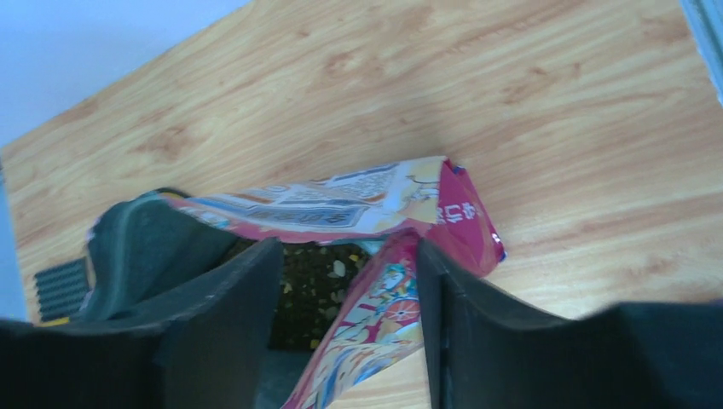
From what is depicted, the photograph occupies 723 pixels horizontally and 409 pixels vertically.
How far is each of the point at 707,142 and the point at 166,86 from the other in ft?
2.338

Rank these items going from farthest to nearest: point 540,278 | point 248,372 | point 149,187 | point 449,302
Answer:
point 149,187, point 540,278, point 248,372, point 449,302

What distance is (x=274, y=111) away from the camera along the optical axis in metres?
0.526

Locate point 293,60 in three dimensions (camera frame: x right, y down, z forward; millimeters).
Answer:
(-91, -202, 517)

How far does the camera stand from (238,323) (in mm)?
97

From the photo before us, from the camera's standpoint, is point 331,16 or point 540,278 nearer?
point 540,278

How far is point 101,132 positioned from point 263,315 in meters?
0.695

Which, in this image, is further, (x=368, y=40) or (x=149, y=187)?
(x=149, y=187)

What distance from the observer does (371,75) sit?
1.568ft

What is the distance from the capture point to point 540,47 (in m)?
0.411

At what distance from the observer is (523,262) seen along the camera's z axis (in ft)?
1.353

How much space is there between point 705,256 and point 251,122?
55.8cm

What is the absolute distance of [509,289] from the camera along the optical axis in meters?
0.417

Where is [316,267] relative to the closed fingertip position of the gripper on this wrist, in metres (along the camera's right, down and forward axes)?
(-0.033, 0.045, 0.202)

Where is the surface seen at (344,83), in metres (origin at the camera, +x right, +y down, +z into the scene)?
(-0.017, -0.159, 0.490)

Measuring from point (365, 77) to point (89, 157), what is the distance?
1.743 feet

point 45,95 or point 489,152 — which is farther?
point 45,95

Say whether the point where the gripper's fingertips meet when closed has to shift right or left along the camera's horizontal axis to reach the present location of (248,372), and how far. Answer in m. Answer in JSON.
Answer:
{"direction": "left", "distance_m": 0.026}

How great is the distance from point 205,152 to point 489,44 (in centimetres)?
42.9

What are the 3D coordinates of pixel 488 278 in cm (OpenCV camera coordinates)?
(15.2, 8.8, 42.4)

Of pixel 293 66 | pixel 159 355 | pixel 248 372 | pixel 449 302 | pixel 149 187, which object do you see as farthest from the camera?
pixel 149 187

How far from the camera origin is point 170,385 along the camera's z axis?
66mm

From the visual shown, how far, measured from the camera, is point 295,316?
369 millimetres

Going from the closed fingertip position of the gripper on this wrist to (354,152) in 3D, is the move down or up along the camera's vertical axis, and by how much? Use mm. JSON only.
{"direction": "up", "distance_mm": 84}

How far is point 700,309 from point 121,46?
0.710m

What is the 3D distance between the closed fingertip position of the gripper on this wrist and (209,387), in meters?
0.077

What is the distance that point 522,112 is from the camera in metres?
0.416
